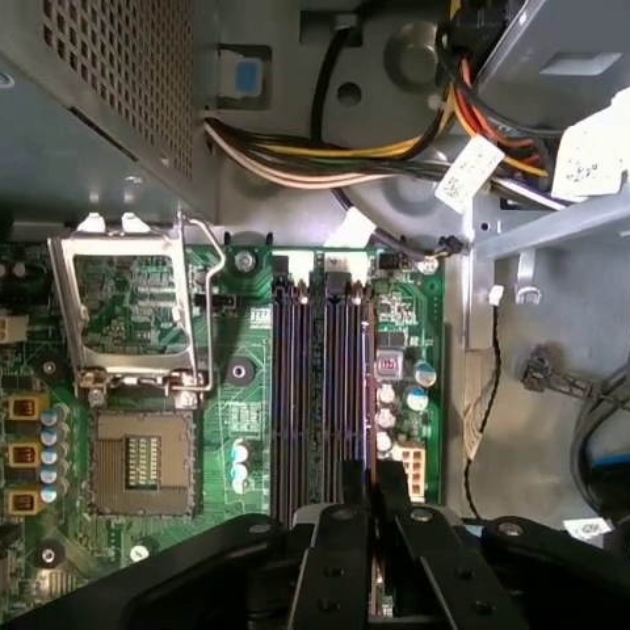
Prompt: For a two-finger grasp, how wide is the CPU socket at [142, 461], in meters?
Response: around 0.040 m

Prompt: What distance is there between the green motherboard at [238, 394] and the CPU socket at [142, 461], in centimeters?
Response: around 4.6 cm

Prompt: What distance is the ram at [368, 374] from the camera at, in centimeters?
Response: around 19.7 cm

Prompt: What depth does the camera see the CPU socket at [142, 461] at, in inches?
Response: around 8.1 in

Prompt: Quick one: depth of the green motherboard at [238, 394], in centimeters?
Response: around 20.6 cm

